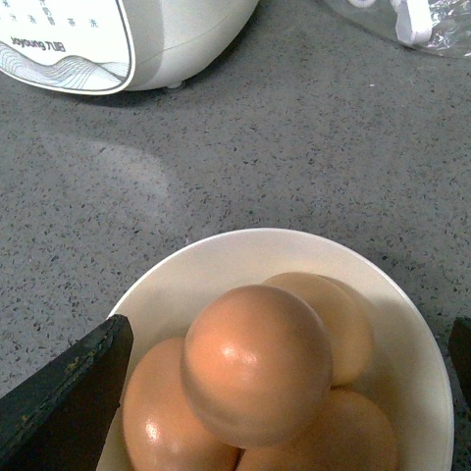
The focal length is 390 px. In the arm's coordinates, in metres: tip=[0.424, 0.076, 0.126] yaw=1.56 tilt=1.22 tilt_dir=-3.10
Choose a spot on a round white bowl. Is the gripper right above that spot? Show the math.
Round white bowl: at (405, 380)
Spot straight below the gripper: (283, 327)
Offset right in the image ≈ 0.039 m
Offset up in the image ≈ 0.001 m
Image right, in the arm's axes = (cos(yaw), sin(yaw)) = (cos(1.56), sin(1.56)) = (0.011, 1.000)
Image up, in the arm's axes = (-sin(yaw), cos(yaw)) = (-1.000, 0.011)
Move = offset right * image right + offset up * image up = 0.039 * (0.011, 1.000) + 0.001 * (-1.000, 0.011) = (-0.001, 0.039) m
Target = tip + move = (0.424, 0.076) + (-0.001, 0.039) = (0.423, 0.115) m
Length of the move = sqrt((-0.001)^2 + 0.039^2) = 0.039 m
Lined up (within 0.02 m)? 0.039 >= 0.02, so no
